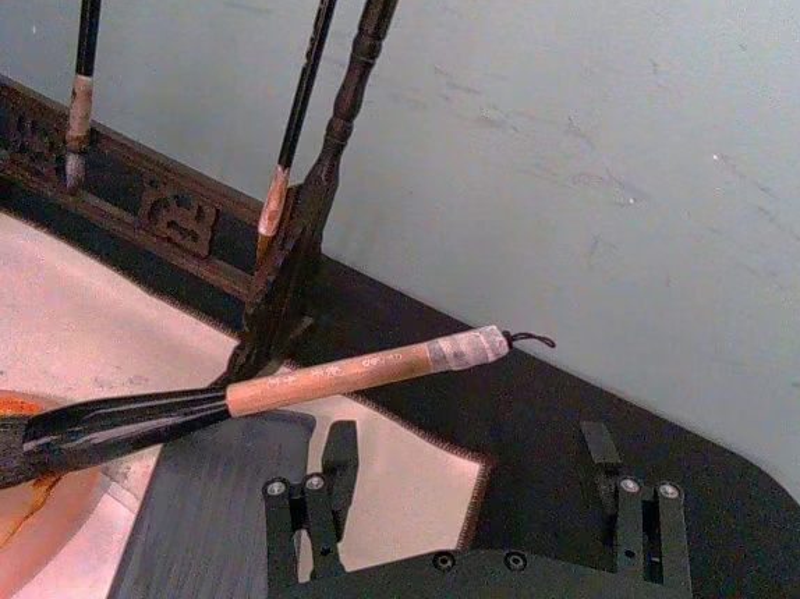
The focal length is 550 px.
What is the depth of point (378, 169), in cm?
45.7
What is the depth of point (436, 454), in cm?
32.7
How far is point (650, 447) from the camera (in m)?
0.412
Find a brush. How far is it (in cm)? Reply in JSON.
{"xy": [81, 435], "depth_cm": 20.4}
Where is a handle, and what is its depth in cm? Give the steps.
Location: (468, 348)
Edges: (228, 404), (506, 340)
Size in the image = sqrt((506 - 228)^2 + (404 - 340)^2) = 285 px
Physical size: about 11.4 cm
Distance = focal length * physical size / size in the image = 550 * 11.4 / 285 = 22.0 cm
